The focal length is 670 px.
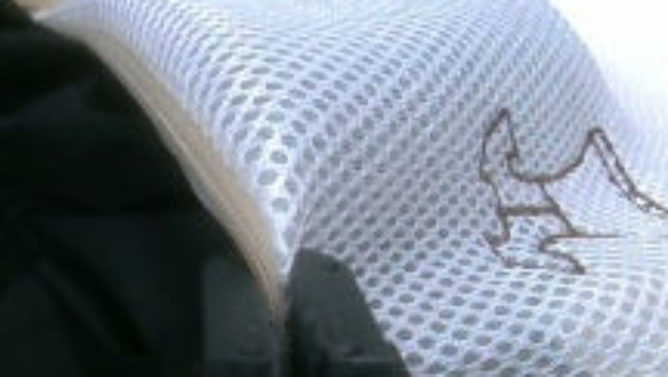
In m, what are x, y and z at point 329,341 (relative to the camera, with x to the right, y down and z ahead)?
(-0.001, 0.019, 0.082)

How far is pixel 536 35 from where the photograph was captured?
0.225m

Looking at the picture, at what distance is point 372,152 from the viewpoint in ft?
0.519

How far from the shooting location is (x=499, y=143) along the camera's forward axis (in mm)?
202

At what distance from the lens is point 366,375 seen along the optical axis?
0.078 meters

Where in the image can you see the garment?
(1, 224)

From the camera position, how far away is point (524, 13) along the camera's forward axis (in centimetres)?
22.4

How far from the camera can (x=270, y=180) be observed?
123 mm

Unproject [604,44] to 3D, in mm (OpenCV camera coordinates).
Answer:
(121, -65, 345)

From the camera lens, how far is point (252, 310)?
0.090 m

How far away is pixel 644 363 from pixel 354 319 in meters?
0.110

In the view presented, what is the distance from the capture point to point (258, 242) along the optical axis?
117 mm
